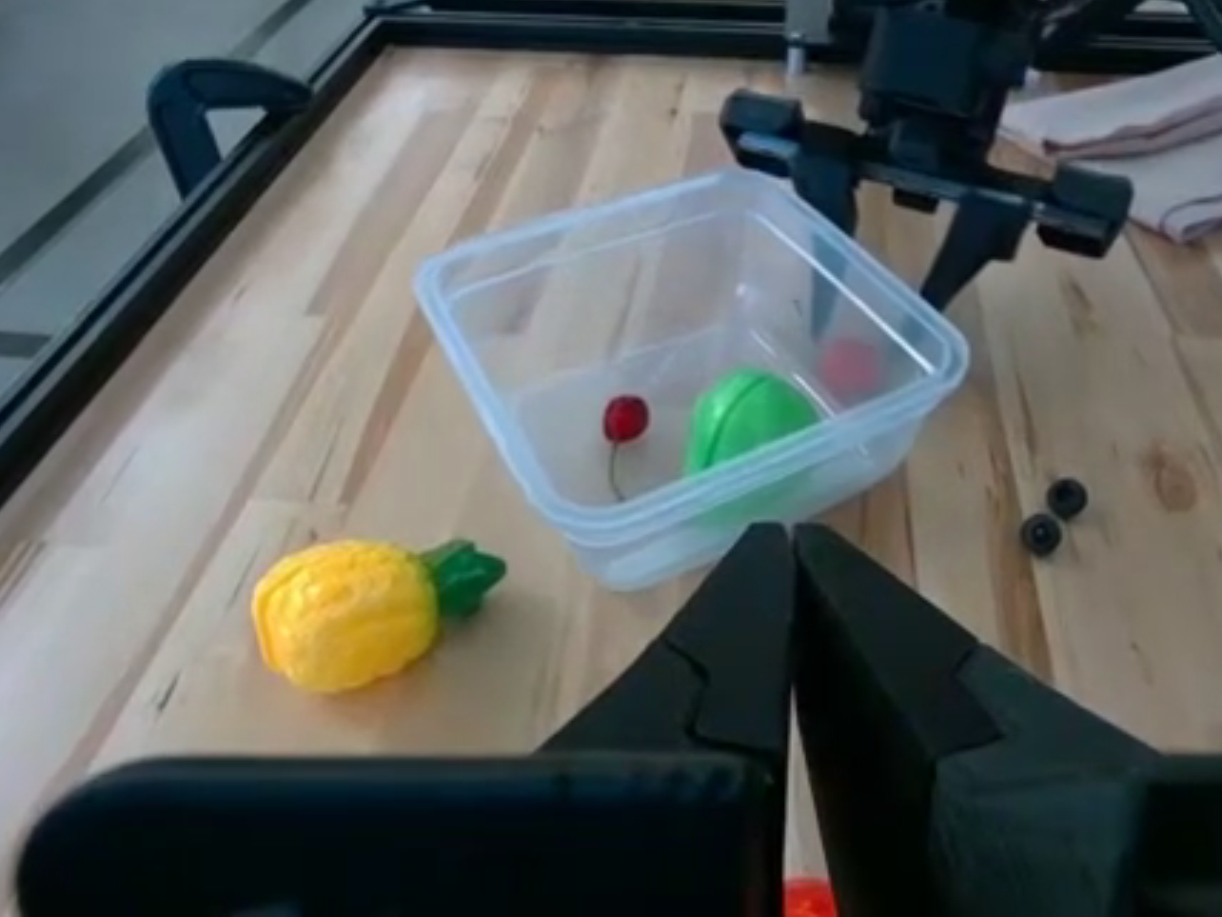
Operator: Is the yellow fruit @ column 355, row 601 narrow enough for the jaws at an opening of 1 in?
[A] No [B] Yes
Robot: A
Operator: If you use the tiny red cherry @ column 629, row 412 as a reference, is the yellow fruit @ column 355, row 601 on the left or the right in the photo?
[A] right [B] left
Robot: B
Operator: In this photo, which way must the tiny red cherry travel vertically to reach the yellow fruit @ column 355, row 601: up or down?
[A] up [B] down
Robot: B
